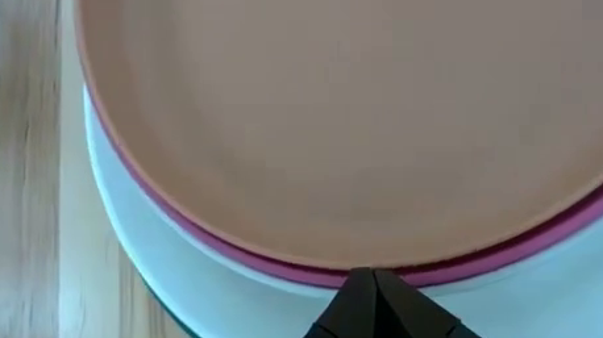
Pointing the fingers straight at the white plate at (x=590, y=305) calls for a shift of 59 millimetres right and 7 millimetres down.
